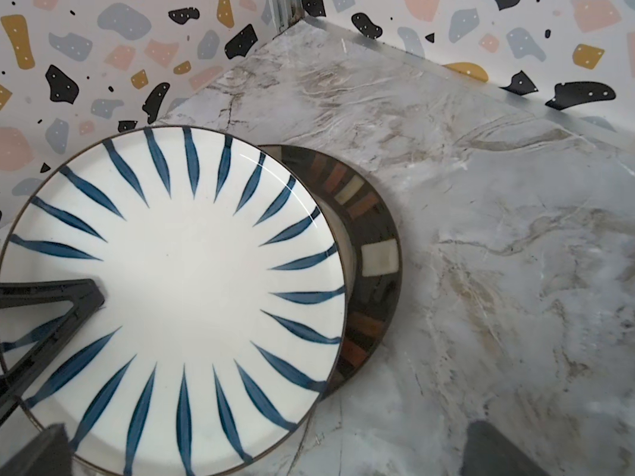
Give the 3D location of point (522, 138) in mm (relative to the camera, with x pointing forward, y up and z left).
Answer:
(380, 84, -180)

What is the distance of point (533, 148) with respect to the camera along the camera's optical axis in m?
0.373

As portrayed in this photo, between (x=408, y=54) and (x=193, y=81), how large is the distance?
0.931 ft

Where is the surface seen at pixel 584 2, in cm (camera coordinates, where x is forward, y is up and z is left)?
(35.5, 18.4, -21.9)

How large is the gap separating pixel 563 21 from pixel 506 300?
0.805ft

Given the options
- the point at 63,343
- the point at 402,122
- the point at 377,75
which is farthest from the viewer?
the point at 377,75

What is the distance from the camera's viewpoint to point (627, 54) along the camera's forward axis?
0.359 m

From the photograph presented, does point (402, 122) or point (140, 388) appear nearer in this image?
point (140, 388)

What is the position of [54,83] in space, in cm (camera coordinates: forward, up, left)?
(40.2, 16.0, 29.2)

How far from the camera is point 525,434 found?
0.252 metres

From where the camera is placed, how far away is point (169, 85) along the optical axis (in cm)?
50.6

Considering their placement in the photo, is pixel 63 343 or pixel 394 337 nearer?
pixel 63 343

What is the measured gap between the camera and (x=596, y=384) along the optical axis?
265 millimetres

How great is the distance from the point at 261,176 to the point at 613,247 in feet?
0.839

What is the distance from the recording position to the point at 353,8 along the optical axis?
1.677 feet

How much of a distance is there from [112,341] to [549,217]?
1.056 feet

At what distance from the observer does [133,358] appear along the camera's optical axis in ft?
0.713

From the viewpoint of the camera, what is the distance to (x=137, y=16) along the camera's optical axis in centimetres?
43.3

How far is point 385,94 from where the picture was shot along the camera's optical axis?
43.0 centimetres

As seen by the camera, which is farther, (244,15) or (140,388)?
(244,15)

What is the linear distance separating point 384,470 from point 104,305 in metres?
0.186

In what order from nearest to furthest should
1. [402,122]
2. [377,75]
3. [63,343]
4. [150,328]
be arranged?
[63,343], [150,328], [402,122], [377,75]

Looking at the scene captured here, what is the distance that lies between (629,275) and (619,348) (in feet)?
0.179
